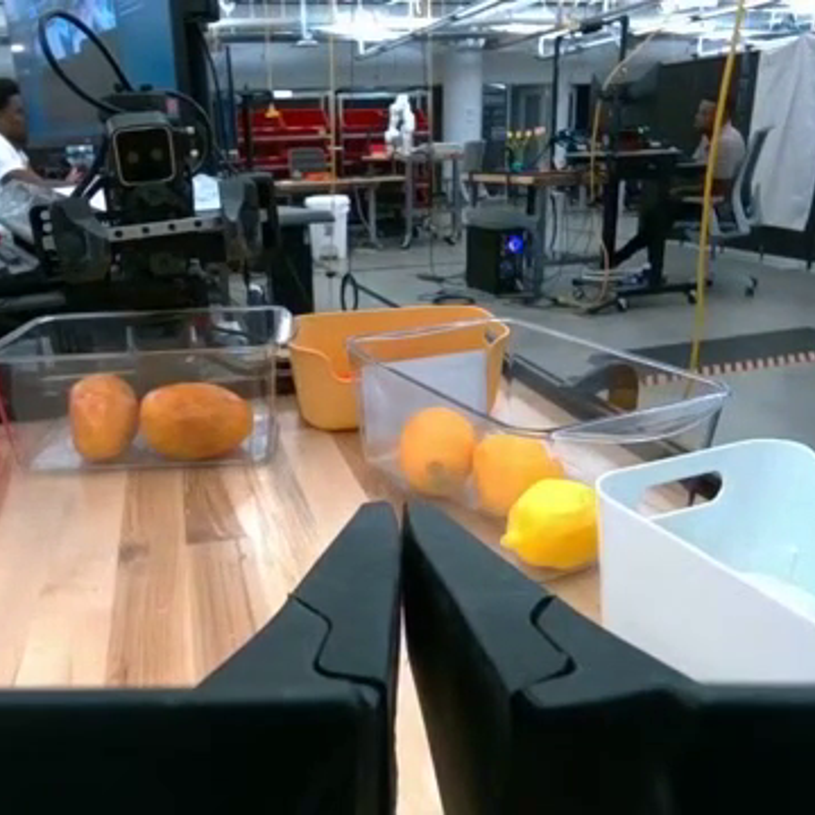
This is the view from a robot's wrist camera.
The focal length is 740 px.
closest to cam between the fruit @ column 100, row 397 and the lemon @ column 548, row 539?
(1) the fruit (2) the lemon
2

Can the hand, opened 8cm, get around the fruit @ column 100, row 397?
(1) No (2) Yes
2

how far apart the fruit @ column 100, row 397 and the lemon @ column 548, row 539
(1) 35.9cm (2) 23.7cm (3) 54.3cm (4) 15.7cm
1

